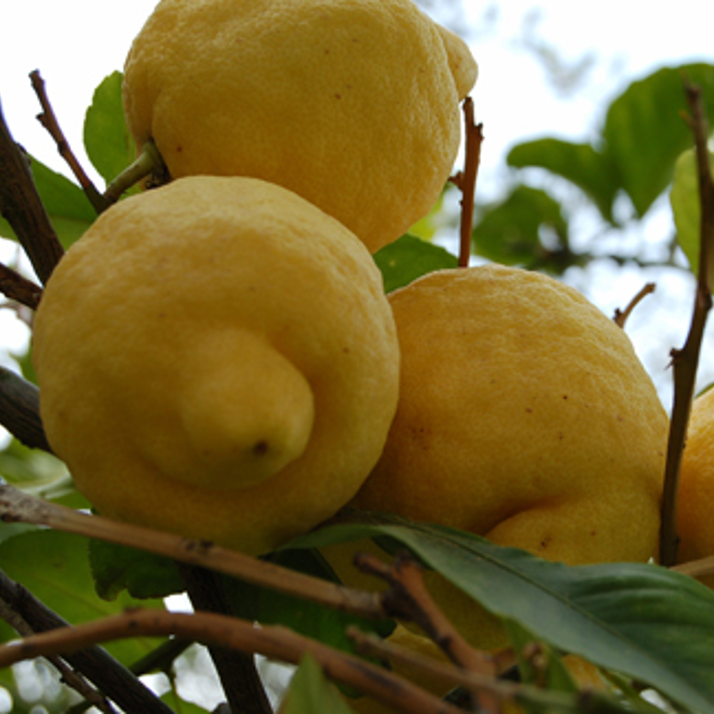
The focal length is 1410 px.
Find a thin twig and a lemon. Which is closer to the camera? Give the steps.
Thin twig: at (695, 329), depth ≈ 25.8 cm
Lemon: at (518, 424), depth ≈ 28.5 cm
Depths: 25.8 < 28.5
Answer: thin twig
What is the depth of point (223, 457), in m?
0.243
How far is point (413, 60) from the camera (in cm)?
30.6
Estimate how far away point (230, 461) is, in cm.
24.3
